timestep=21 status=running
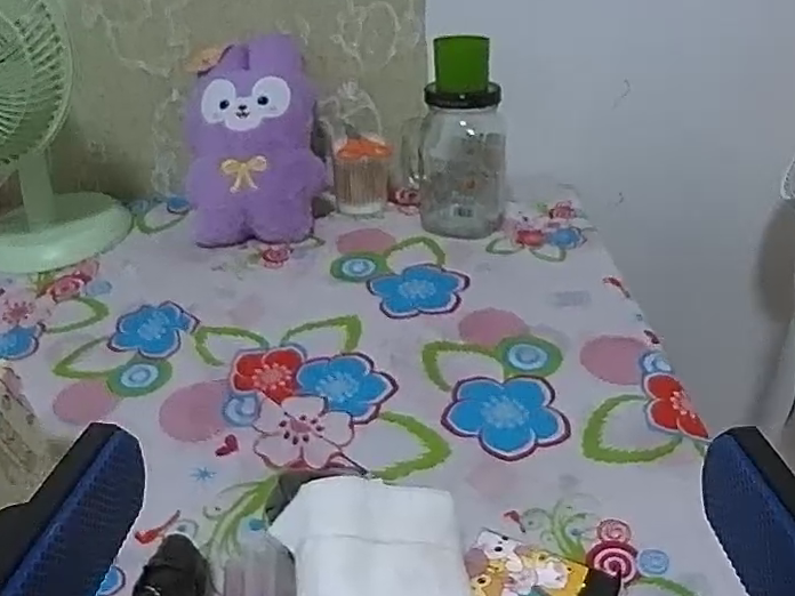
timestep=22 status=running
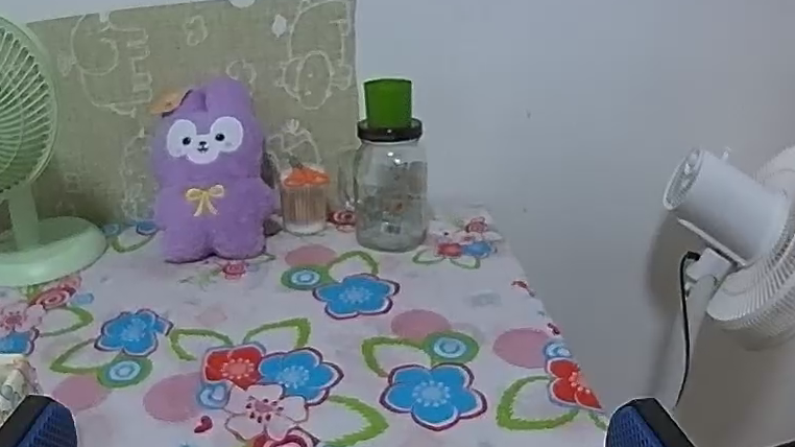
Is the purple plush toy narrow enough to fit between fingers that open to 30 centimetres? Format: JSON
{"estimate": true}
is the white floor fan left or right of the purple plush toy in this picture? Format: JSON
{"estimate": "right"}
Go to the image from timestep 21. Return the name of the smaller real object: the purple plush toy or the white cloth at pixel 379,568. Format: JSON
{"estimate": "white cloth"}
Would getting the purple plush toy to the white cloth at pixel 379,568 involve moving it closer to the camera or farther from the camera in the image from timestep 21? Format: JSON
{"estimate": "closer"}
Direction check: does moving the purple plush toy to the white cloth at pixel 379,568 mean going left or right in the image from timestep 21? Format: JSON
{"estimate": "right"}
